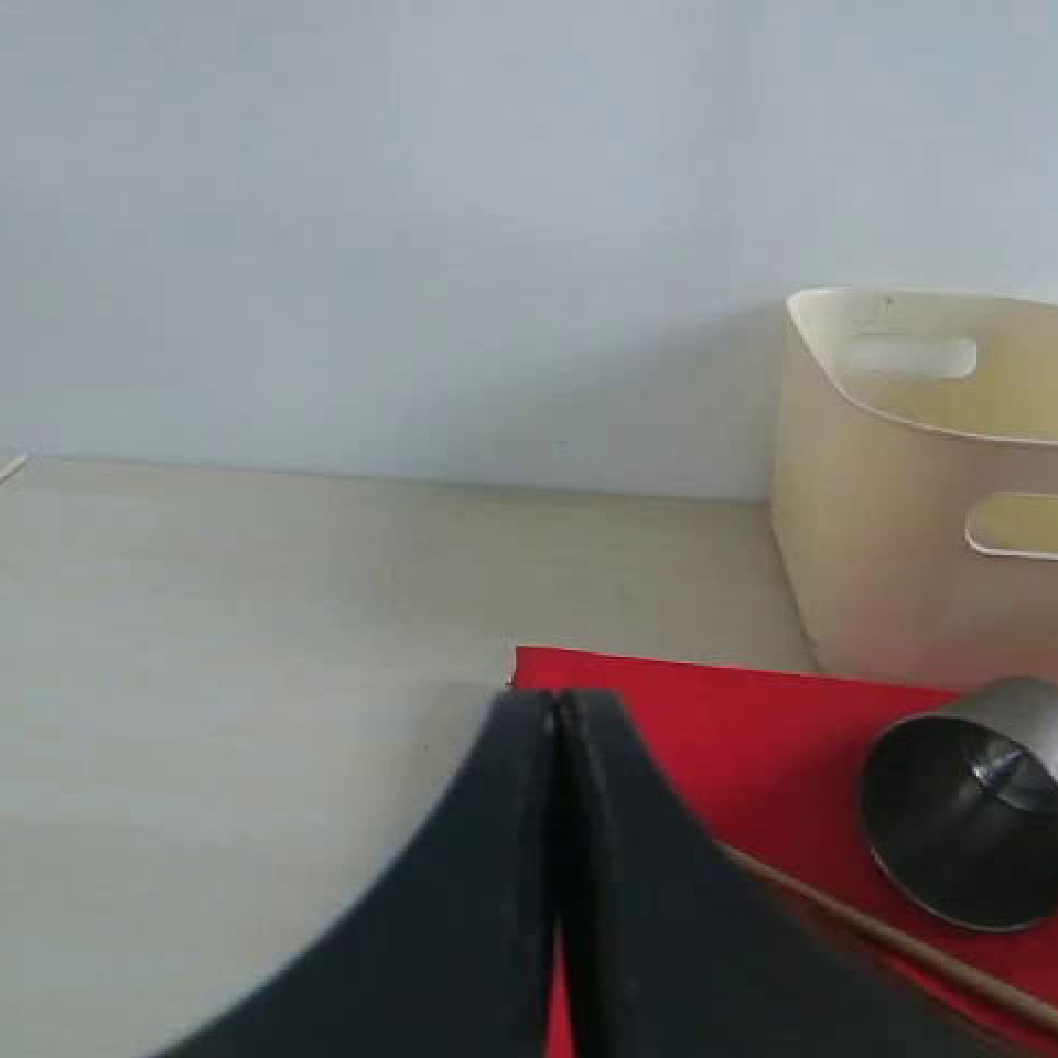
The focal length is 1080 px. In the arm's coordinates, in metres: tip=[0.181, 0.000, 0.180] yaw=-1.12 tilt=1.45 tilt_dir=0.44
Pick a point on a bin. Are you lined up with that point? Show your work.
Bin: at (1017, 494)
Where the gripper would land, going straight down: below the picture
Gap right in the picture ≈ 0.188 m
Gap up in the picture ≈ 0.288 m
Picture right, in the arm's axes = (cos(yaw), sin(yaw)) = (cos(-1.12), sin(-1.12)) = (0.436, -0.900)
Picture up, in the arm's axes = (-sin(yaw), cos(yaw)) = (0.900, 0.436)
Move = gap right · picture right + gap up · picture up = 0.188 · (0.436, -0.900) + 0.288 · (0.900, 0.436) = (0.341, -0.044) m
Goal = tip + move = (0.181, 0.000) + (0.341, -0.044) = (0.522, -0.044) m
Length of the move = √(0.341² + (-0.044)²) = 0.344 m
Lined up (within 0.02 m)? 0.344 ≥ 0.02, so no
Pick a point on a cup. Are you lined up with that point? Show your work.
Cup: at (984, 799)
Where the gripper would land, going straight down: below the picture
Gap right in the picture ≈ 0.173 m
Gap up in the picture ≈ 0.218 m
Picture right, in the arm's axes = (cos(yaw), sin(yaw)) = (cos(-1.12), sin(-1.12)) = (0.436, -0.900)
Picture up, in the arm's axes = (-sin(yaw), cos(yaw)) = (0.900, 0.436)
Move = gap right · picture right + gap up · picture up = 0.173 · (0.436, -0.900) + 0.218 · (0.900, 0.436) = (0.272, -0.061) m
Goal = tip + move = (0.181, 0.000) + (0.272, -0.061) = (0.453, -0.061) m
Length of the move = √(0.272² + (-0.061)²) = 0.279 m
Lined up (within 0.02 m)? 0.279 ≥ 0.02, so no
